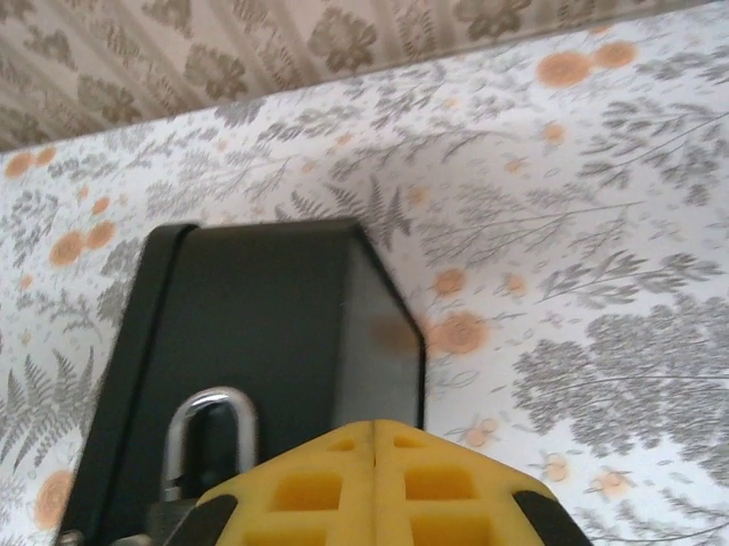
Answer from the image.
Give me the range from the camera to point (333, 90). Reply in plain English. The range from the camera to point (333, 90) is 43.6 centimeters.
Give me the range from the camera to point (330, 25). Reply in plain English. The range from the camera to point (330, 25) is 41.1 centimeters.
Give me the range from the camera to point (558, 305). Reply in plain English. The range from the camera to point (558, 305) is 29.4 centimeters.
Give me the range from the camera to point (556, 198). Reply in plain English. The range from the camera to point (556, 198) is 32.5 centimeters.
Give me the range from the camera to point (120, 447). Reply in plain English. The range from the camera to point (120, 447) is 13.9 centimeters.
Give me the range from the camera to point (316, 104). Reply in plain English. The range from the camera to point (316, 104) is 43.5 centimeters.
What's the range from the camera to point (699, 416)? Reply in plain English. Point (699, 416) lies at roughly 24.8 centimeters from the camera.
